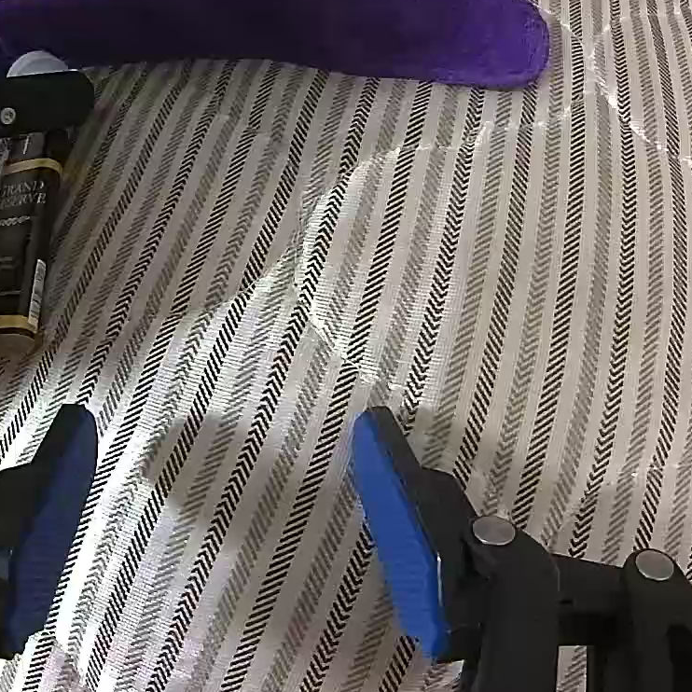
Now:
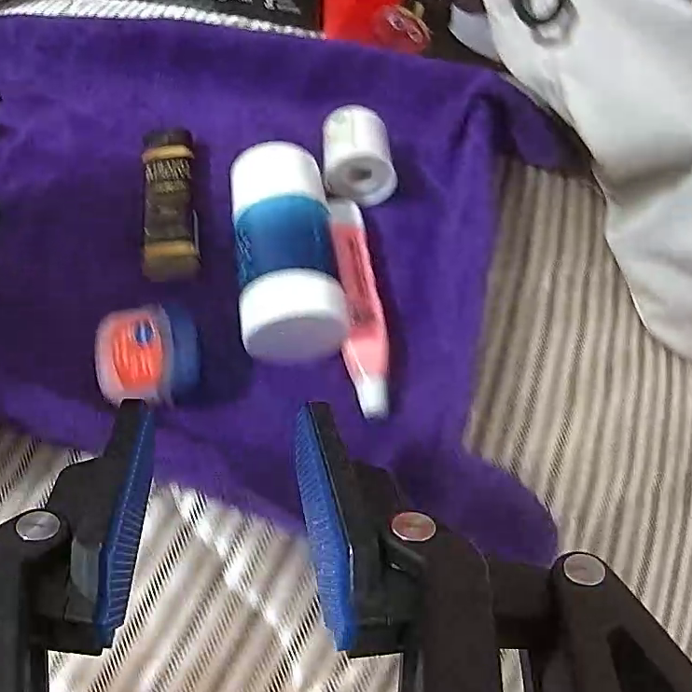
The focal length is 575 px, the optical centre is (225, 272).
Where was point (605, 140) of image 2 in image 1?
out of view
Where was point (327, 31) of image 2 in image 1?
out of view
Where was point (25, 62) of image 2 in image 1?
out of view
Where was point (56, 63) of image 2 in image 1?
out of view
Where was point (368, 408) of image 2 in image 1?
out of view
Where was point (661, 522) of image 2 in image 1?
[666, 39]
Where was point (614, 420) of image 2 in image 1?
out of view
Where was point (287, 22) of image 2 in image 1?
out of view
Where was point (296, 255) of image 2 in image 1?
out of view
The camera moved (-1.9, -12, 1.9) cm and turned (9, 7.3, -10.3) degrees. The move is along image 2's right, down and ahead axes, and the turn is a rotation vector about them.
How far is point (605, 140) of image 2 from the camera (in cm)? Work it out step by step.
Match in image 1: out of view, so can't triangulate
Depth by eye ~ 16.5 cm
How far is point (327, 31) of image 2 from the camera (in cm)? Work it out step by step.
Match in image 1: out of view, so can't triangulate
Depth by eye ~ 31.8 cm
